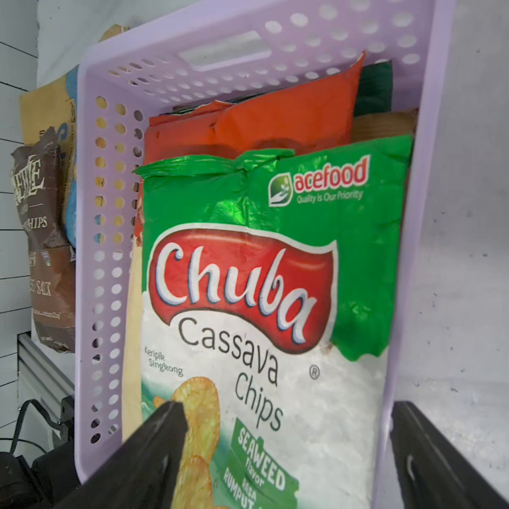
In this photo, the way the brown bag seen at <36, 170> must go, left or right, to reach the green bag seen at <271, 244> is right.
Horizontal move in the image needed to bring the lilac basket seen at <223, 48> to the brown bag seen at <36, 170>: left.
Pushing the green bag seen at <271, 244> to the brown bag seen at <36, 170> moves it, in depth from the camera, farther
